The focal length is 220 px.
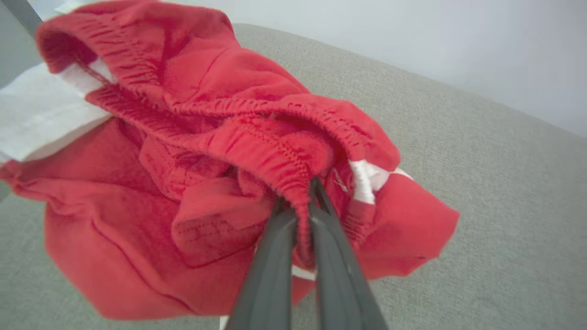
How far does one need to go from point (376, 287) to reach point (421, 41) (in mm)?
453

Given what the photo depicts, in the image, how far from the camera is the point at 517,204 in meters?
0.18

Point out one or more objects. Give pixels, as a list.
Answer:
- flat white panel (37, 118)

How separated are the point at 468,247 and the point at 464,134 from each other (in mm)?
118

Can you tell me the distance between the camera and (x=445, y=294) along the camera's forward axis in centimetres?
14.1

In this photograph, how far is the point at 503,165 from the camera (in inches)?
7.91

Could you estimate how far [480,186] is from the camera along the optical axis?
18.5 cm

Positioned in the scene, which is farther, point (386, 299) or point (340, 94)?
point (340, 94)

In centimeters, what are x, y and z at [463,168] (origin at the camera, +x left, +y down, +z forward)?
(-14.9, -0.6, 19.2)

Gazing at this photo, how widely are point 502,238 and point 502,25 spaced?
15.44 inches

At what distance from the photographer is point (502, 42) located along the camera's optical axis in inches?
14.22

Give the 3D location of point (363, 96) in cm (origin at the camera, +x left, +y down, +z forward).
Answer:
(-7.1, -8.0, 22.4)

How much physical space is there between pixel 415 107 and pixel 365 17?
0.27m

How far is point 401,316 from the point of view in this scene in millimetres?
134

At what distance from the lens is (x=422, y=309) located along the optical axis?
0.14 meters

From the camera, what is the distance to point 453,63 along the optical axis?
1.355 feet

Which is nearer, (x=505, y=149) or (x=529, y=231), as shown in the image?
(x=529, y=231)

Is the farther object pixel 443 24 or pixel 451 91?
pixel 443 24
